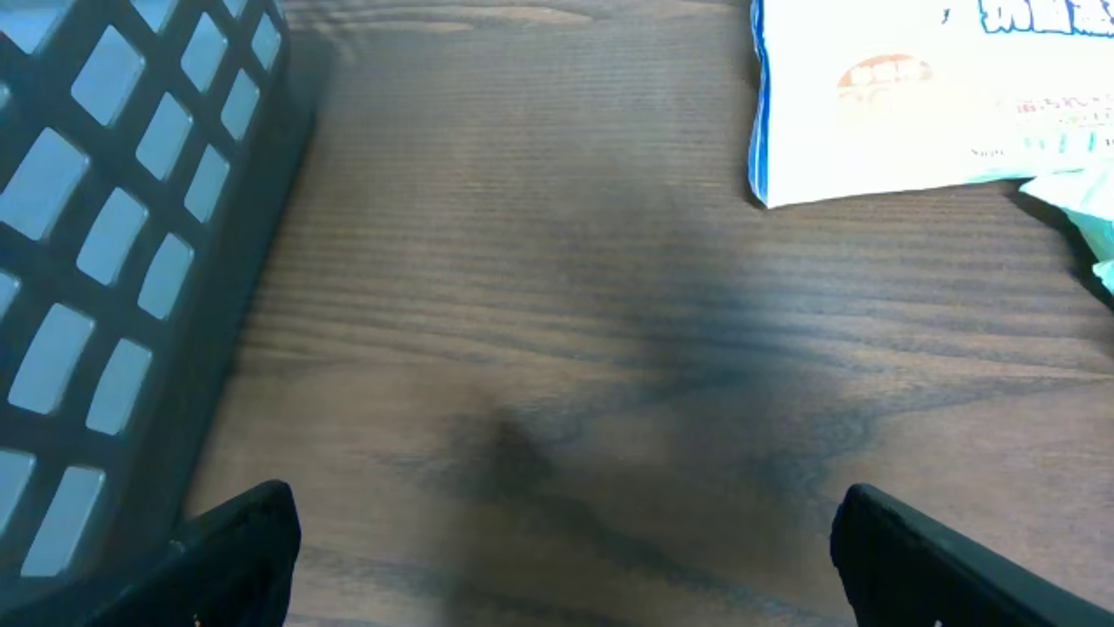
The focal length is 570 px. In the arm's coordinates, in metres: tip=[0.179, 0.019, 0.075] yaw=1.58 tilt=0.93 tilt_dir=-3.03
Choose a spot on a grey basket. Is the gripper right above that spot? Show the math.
Grey basket: at (145, 94)
Going straight down, the gripper lands at: (594, 552)
Error right in the picture ≈ -0.118 m
Error up in the picture ≈ 0.112 m
Picture right, in the arm's axes = (cos(yaw), sin(yaw)) = (cos(1.58), sin(1.58)) = (-0.009, 1.000)
Picture up, in the arm's axes = (-sin(yaw), cos(yaw)) = (-1.000, -0.009)
Move = error right * picture right + error up * picture up = -0.118 * (-0.009, 1.000) + 0.112 * (-1.000, -0.009) = (-0.111, -0.119) m
New position = tip + move = (0.179, 0.019) + (-0.111, -0.119) = (0.068, -0.100) m
Distance to move = sqrt((-0.111)^2 + (-0.119)^2) = 0.163 m
Lined up (within 0.02 m)? 0.163 >= 0.02, so no
